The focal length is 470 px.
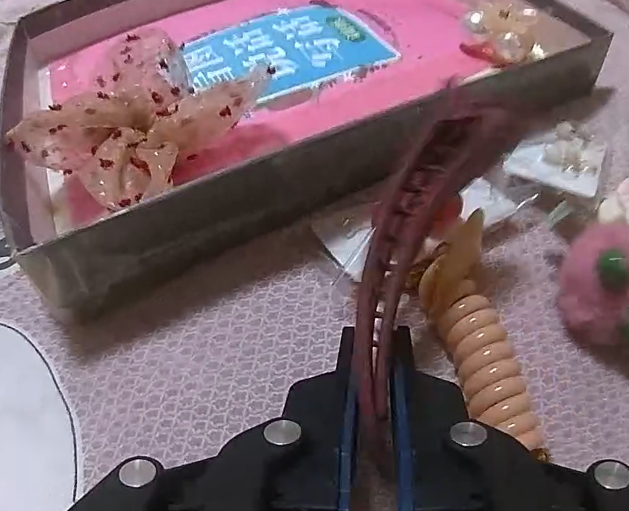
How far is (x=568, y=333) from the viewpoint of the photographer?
0.137m

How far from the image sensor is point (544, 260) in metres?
0.155

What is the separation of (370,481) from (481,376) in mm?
42

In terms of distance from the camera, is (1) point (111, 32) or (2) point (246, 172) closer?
(2) point (246, 172)

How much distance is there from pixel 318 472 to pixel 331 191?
0.369 ft

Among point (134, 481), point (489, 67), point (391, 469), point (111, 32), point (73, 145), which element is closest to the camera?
point (134, 481)

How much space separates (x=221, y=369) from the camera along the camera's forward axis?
0.137 m

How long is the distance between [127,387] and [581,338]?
0.148m

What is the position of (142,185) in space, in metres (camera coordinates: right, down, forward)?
(-0.059, -0.023, 0.150)

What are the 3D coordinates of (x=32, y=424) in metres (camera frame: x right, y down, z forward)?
(-0.093, 0.055, 0.124)

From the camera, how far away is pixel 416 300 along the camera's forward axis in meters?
0.146

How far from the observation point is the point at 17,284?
0.158 metres

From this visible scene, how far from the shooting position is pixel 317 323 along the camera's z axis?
0.477 ft

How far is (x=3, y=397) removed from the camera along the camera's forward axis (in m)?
0.129

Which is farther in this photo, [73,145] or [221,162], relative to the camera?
[221,162]

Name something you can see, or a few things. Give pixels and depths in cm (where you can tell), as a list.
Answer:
- grey-walled box (297, 172): 15.2 cm
- pearl clip (502, 29): 22.8 cm
- dark red hair comb (418, 172): 11.2 cm
- spotted sheer bow (123, 127): 16.8 cm
- peach spiral hair tie (488, 346)
- pink fluffy bobble (608, 286): 12.0 cm

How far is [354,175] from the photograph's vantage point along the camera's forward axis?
0.555 ft
